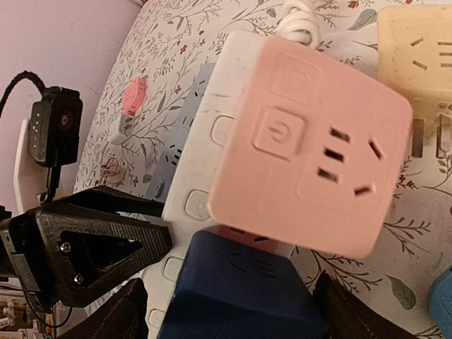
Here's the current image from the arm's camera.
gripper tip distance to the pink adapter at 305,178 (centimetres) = 6.0
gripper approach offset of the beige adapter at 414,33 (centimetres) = 3.5
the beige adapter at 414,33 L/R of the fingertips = right
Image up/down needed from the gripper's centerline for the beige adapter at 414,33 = up
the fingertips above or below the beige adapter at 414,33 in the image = below
